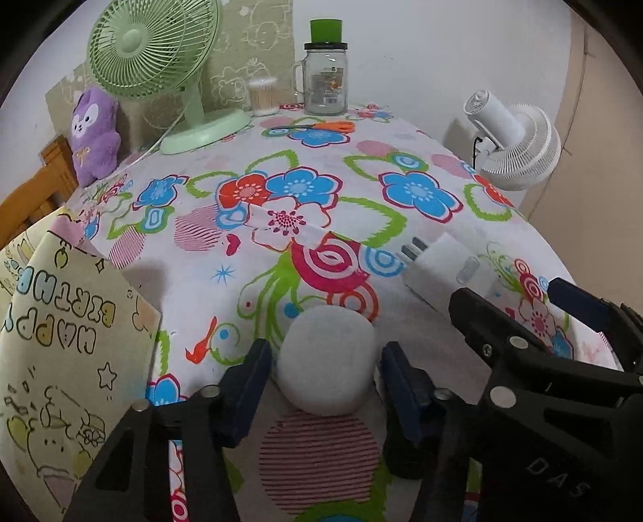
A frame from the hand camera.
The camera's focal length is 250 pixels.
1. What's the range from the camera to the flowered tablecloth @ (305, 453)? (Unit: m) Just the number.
0.094
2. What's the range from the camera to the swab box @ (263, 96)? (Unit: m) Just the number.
0.349
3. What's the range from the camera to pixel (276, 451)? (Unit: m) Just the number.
0.095
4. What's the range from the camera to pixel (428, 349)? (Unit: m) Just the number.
0.124
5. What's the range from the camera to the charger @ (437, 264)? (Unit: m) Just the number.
0.128
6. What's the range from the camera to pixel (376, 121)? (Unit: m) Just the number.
0.343
